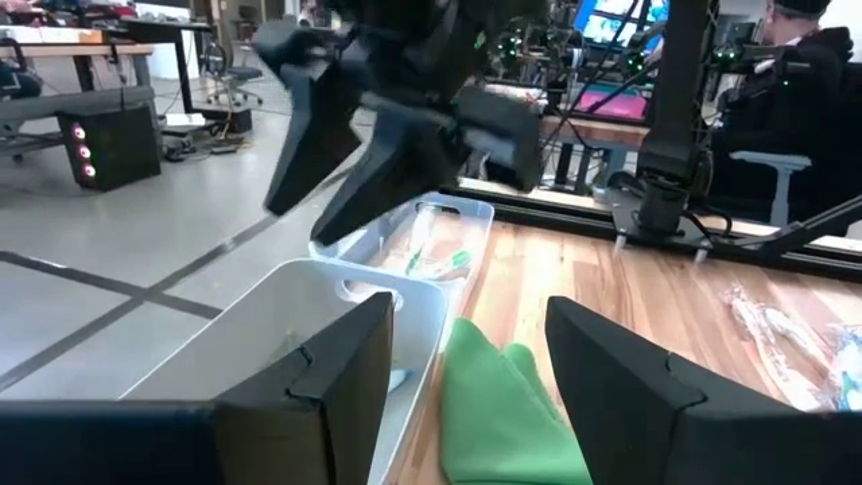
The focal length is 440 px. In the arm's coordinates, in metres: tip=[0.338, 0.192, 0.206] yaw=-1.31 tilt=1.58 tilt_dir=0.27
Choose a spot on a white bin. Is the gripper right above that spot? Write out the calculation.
White bin: at (271, 324)
Going straight down, the gripper lands: below the picture
Offset right in the picture ~ -0.135 m
Offset up in the picture ~ 0.202 m
Picture right, in the arm's axes = (cos(yaw), sin(yaw)) = (cos(-1.31), sin(-1.31)) = (0.258, -0.966)
Picture up, in the arm's axes = (-sin(yaw), cos(yaw)) = (0.966, 0.258)
Move = offset right * picture right + offset up * picture up = -0.135 * (0.258, -0.966) + 0.202 * (0.966, 0.258) = (0.160, 0.183) m
New position = tip + move = (0.338, 0.192) + (0.160, 0.183) = (0.498, 0.375) m
Length of the move = sqrt(0.160**2 + 0.183**2) = 0.243 m
Lined up (within 0.02 m)? 0.243 >= 0.02, so no
